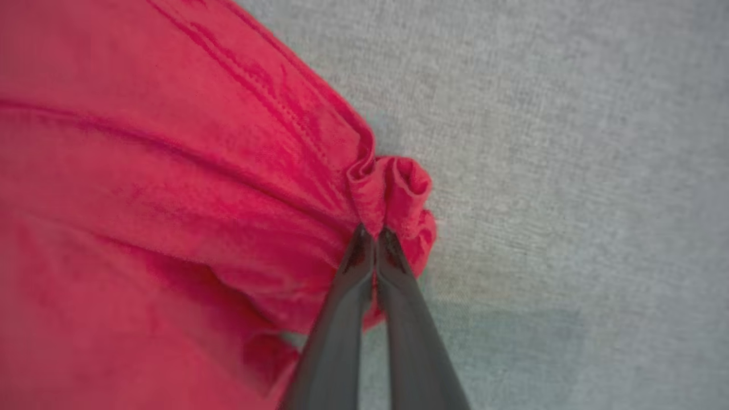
Please compute the straight-line distance between the surface at column 393, row 146 and the surface at column 249, row 33. Use a full sentence.
Answer: The real-world distance between the surface at column 393, row 146 and the surface at column 249, row 33 is approximately 6.0 centimetres.
does the camera sit more than 20 centimetres from the surface at column 393, row 146
Write 1 for yes and 0 for no.
Answer: 0
Estimate depth: the surface at column 490, row 325. Use a full sentence.
Answer: Looking through the camera, the surface at column 490, row 325 is about 11.0 centimetres away.
Measure the surface at column 459, row 281 to the surface at column 326, row 160, straight line. Use a full sentence.
Answer: In the real scene, the surface at column 459, row 281 and the surface at column 326, row 160 are separated by 6.8 centimetres, point to point.
